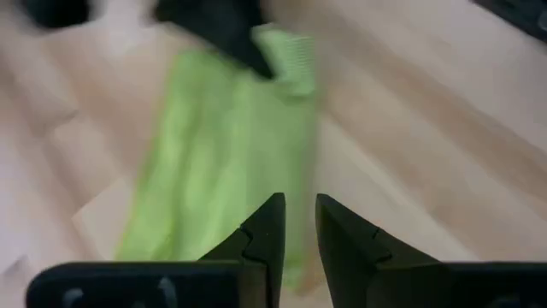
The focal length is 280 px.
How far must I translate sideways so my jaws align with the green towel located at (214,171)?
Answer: Left 5.2 cm.
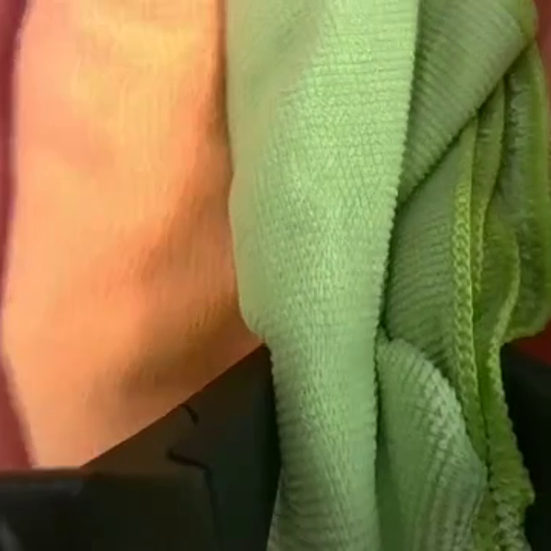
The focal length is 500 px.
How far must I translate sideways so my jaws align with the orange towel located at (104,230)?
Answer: Left 6.4 cm.
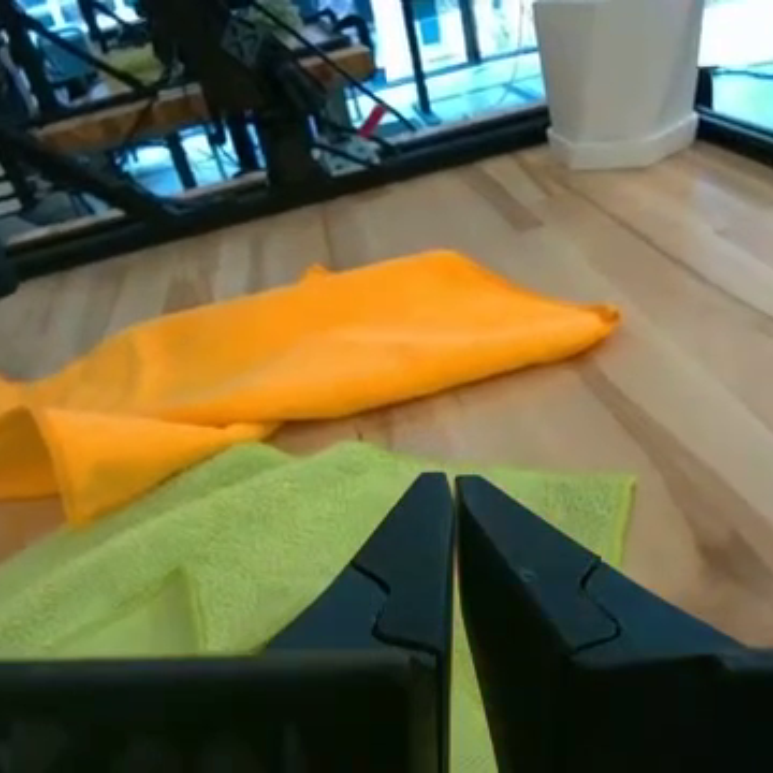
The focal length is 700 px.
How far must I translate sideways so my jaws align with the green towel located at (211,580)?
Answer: Left 8.6 cm.
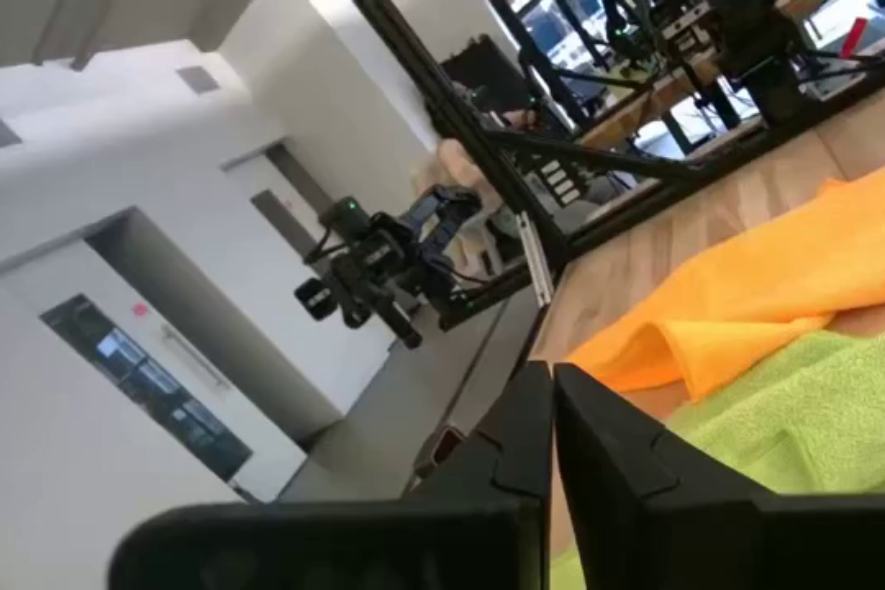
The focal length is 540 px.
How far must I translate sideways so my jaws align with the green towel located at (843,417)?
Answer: Right 17.1 cm.
